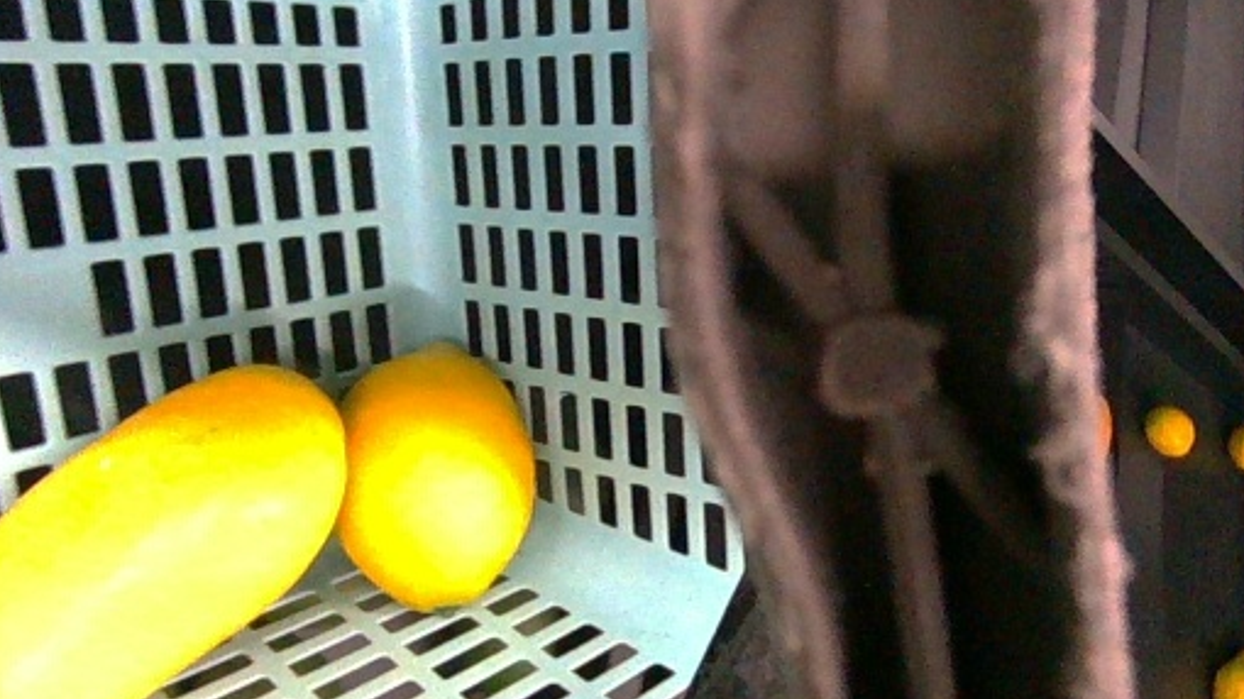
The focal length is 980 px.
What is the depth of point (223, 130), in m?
0.28
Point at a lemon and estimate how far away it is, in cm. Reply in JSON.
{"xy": [441, 460], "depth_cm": 29.0}
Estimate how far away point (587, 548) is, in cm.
32.1
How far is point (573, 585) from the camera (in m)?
0.32
